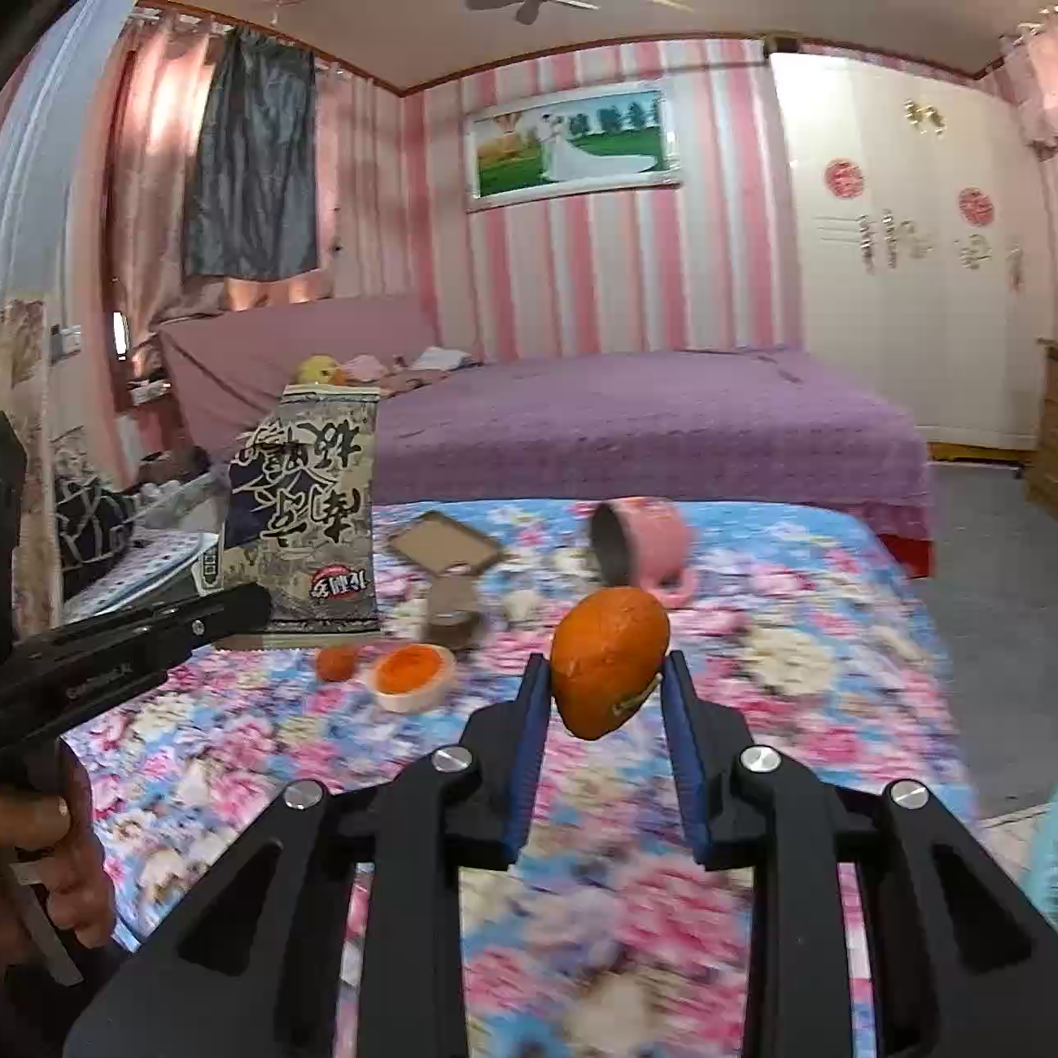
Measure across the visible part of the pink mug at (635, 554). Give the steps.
Physical size: about 8.0 cm
Edge pixels: (596, 558), (689, 549)
Size in pixels = sqrt((689 - 596)^2 + (558 - 549)^2) = 93 px
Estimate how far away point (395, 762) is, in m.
0.258
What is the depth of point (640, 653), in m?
0.116
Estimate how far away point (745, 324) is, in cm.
265.5
